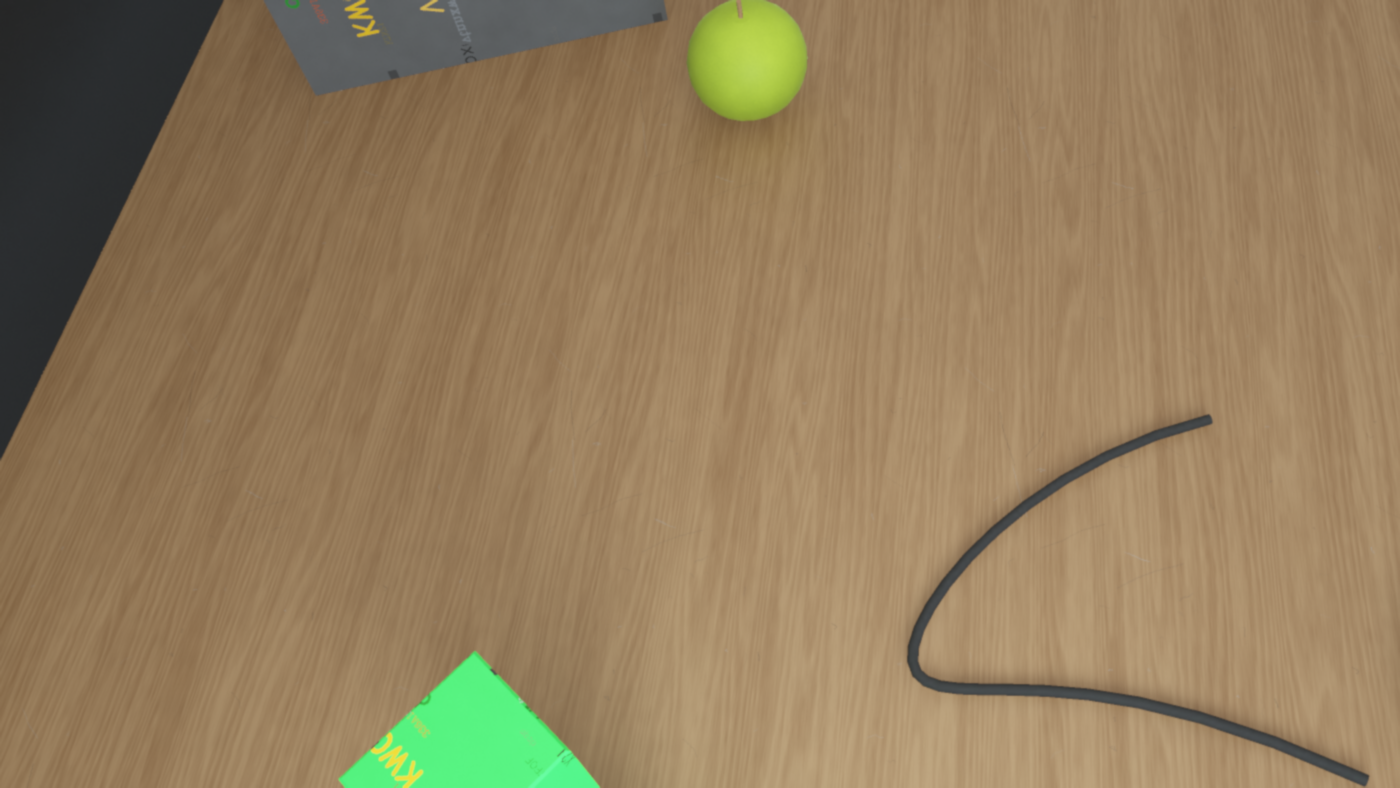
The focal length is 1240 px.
Of the spot at pixel 1384,18 and the spot at pixel 495,762, which lies nearer to the camera?
=> the spot at pixel 495,762
which one is more distant the spot at pixel 1118,696 or the spot at pixel 124,473
=> the spot at pixel 124,473
I'd like the distance from the camera to the spot at pixel 1026,305. I need it in cm.
=> 59.0cm
Can you tell how far the spot at pixel 500,23 is from the camera (cm)?
=> 71.2cm
what is distance of the spot at pixel 822,270 to the camera
I need it in cm.
=> 61.7cm
how far the spot at pixel 1026,305 from the spot at pixel 495,762
I need it in cm.
=> 37.0cm
